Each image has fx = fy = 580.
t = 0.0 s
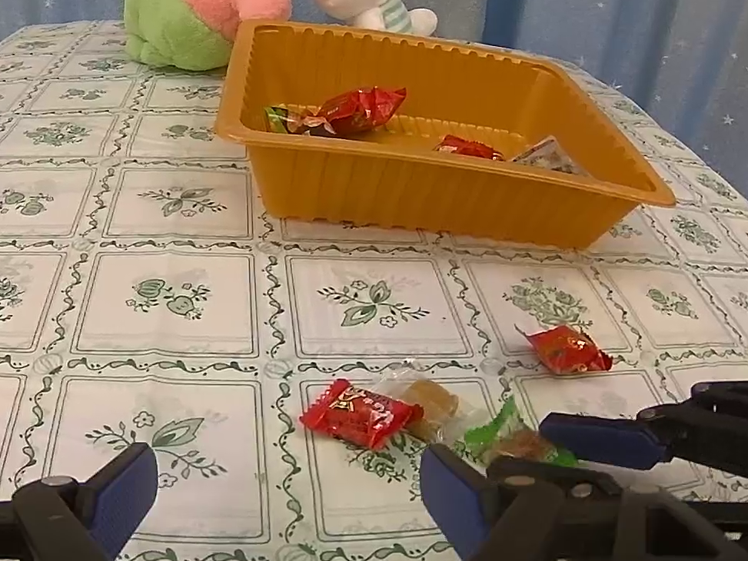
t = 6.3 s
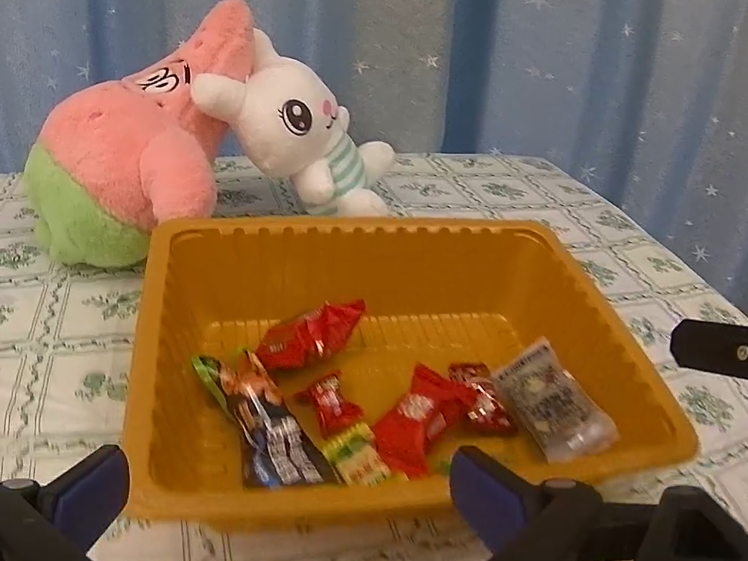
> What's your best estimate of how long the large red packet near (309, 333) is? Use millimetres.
67
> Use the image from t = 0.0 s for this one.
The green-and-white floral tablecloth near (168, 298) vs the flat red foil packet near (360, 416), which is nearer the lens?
flat red foil packet
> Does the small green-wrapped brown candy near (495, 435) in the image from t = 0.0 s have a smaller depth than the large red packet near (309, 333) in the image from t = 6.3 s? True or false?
true
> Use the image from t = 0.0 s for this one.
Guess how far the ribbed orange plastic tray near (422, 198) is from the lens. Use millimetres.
301
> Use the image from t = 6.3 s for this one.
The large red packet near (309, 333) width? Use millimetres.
29
